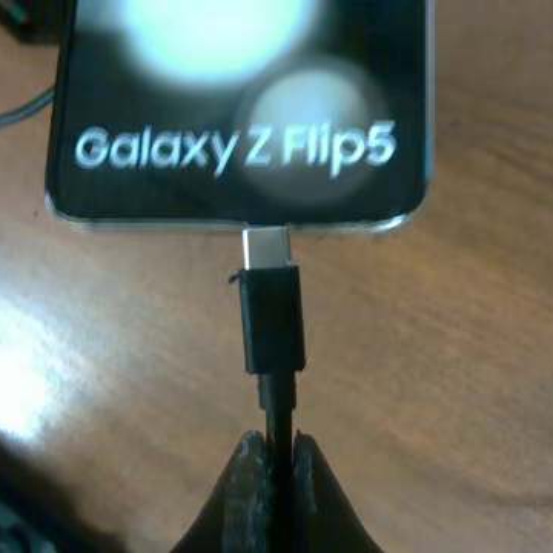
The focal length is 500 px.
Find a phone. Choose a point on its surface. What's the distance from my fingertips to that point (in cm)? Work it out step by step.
Where the fingertips would meet: at (285, 458), depth ≈ 9.5 cm
Phone: at (245, 114), depth ≈ 8.4 cm
Ahead = object depth - fingertip depth = 8.4 - 9.5 = -1.1 cm
Right of the fingertips ≈ -0.7 cm
Down from the fingertips ≈ -6.2 cm
Total distance = √(ahead² + right² + down²) = √((-1.1)² + (-0.7)² + (-6.2)²) = 6.3 cm
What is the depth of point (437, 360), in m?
0.288
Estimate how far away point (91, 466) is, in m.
0.319
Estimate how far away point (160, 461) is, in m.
0.309
